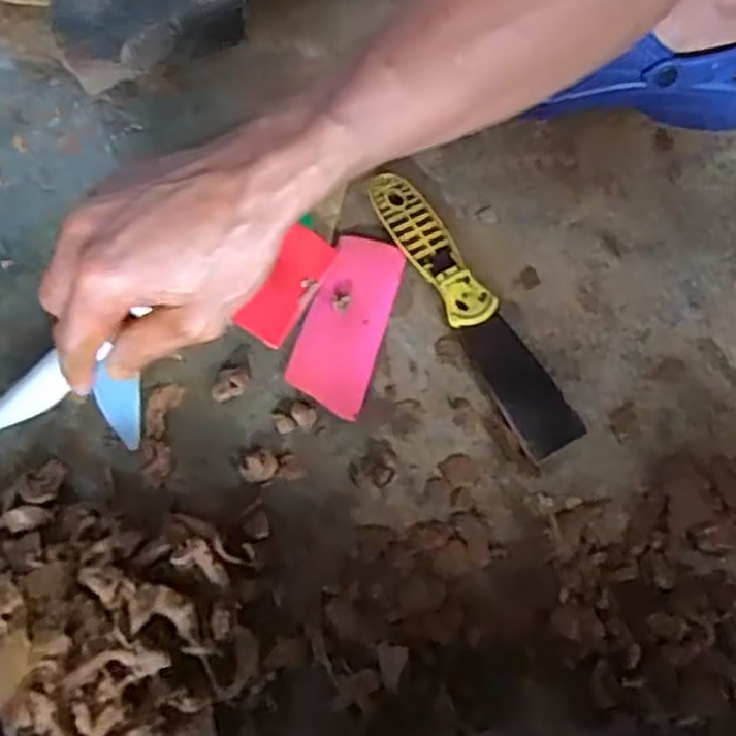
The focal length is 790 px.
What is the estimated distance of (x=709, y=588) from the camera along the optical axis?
414mm

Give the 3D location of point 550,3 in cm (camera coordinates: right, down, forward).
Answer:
(8.0, -16.0, 32.5)

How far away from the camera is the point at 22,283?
47.3 cm

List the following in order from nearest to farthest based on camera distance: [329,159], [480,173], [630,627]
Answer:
[329,159] → [630,627] → [480,173]

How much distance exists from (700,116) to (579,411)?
214mm

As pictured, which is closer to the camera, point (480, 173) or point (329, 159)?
point (329, 159)

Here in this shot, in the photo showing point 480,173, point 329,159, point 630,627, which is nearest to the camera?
point 329,159

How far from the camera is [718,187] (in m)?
0.494

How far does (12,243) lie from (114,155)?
0.273 feet

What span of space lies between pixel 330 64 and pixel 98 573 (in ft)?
1.149

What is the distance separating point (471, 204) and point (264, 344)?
6.15 inches

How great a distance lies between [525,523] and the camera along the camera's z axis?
42.5cm

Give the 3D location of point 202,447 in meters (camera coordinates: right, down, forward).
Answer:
(-0.088, 0.039, 0.439)

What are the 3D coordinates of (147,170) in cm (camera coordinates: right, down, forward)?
(-10.5, -9.7, 37.3)

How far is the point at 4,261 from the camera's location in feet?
1.553

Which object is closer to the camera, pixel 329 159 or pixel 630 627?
pixel 329 159

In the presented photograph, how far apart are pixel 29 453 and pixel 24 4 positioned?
32.6 centimetres

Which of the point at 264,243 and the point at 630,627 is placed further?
the point at 630,627

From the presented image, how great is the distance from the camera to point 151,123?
0.507 metres

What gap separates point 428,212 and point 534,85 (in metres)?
0.135

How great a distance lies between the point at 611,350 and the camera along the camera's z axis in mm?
461

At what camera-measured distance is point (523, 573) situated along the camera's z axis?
1.354ft

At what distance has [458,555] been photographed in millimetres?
418
